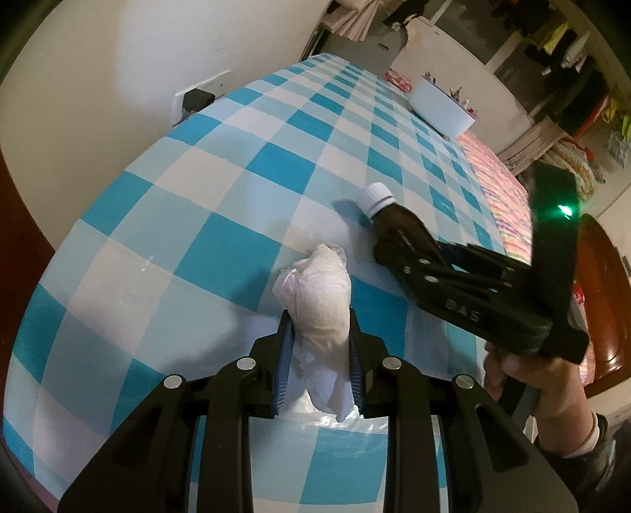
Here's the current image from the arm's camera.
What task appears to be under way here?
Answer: Handling a bottle and a white cloth, perhaps to wipe something
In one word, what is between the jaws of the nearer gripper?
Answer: Cloth
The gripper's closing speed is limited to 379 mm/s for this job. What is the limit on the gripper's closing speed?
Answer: The closing speed is limited to 379 mm/s.
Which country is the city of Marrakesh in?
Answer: Marrakesh is in Morocco.
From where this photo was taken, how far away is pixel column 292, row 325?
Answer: 10.7 centimetres
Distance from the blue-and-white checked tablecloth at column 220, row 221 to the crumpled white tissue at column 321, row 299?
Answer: 10.1 centimetres
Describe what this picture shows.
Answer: Two black grippers, one held by a person's hand, are working over a checked table with a bunched white cloth and a dark bottle with a white cap.
